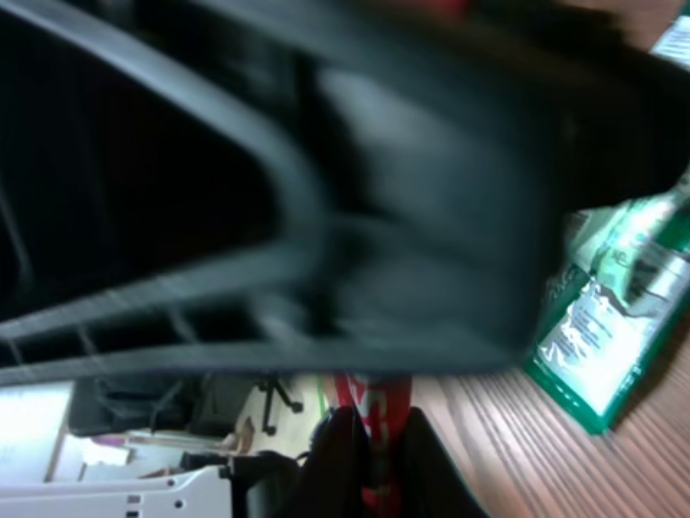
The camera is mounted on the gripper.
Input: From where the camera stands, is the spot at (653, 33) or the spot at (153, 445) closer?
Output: spot at (653, 33)
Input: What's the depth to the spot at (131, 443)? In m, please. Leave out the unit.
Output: 2.93
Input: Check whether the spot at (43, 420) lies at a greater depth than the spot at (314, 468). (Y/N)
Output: Y
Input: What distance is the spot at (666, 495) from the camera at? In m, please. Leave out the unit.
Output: 0.24
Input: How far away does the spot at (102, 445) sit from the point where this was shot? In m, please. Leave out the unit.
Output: 2.99
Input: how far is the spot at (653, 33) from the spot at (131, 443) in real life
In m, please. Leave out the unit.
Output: 3.28
